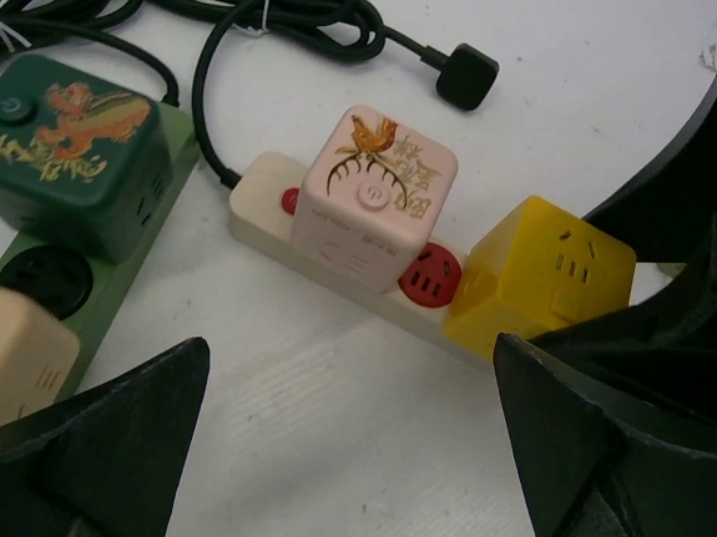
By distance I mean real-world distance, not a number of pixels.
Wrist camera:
Pixel (157, 185) and pixel (104, 507) sit about 0.157 m from each other.
Between pixel (104, 507) and pixel (579, 303), the greater distance from the camera belongs to pixel (579, 303).
From where the picture was taken, pixel (157, 185) is about 0.220 m away.
The camera sees pixel (347, 471) at a depth of 0.241 m.
The nearer to the camera, of pixel (46, 445) and pixel (150, 513), is pixel (46, 445).
The image puts pixel (445, 77) at a depth of 0.322 m.
